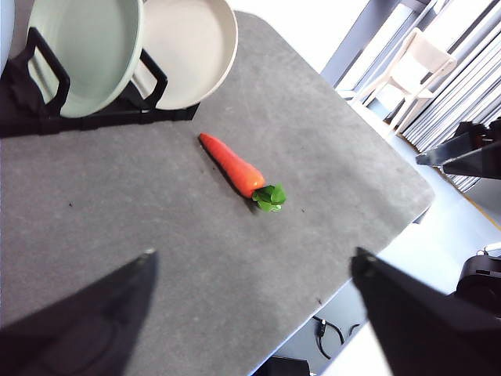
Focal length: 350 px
planar end effector move to the rack at (25, 113): left: 0.276 m, then up: 0.006 m
the carrot at (244, 175) sideways correction: left: 0.017 m
the rack at (25, 113) depth along approach from the gripper tips: 0.316 m
